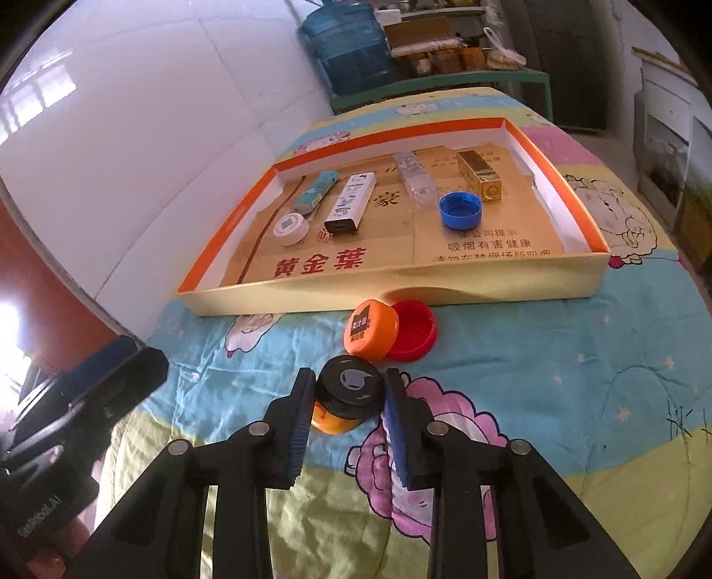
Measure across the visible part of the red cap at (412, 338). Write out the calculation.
Real span ≈ 3.0 cm
Endpoints: (410, 361), (416, 300)
Span in pixels = √((416 − 410)² + (361 − 300)²) = 61 px
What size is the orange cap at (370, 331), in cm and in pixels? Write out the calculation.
Real span ≈ 2.7 cm
Endpoints: (360, 357), (382, 303)
Span in pixels = √((382 − 360)² + (357 − 303)²) = 58 px
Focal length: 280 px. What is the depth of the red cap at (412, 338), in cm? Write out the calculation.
Depth = focal length × real span / span in pixels = 280 × 3.0 / 61 = 13.8 cm
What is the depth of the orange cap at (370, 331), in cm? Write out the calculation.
Depth = focal length × real span / span in pixels = 280 × 2.7 / 58 = 13.0 cm
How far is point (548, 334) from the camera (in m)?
0.110
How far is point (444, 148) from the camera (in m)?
0.258
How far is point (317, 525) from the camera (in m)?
0.093
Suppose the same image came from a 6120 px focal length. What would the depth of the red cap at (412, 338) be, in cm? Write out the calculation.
Depth = focal length × real span / span in pixels = 6120 × 3.0 / 61 = 301.0 cm
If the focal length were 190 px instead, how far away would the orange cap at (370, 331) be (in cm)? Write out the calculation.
Depth = focal length × real span / span in pixels = 190 × 2.7 / 58 = 8.8 cm
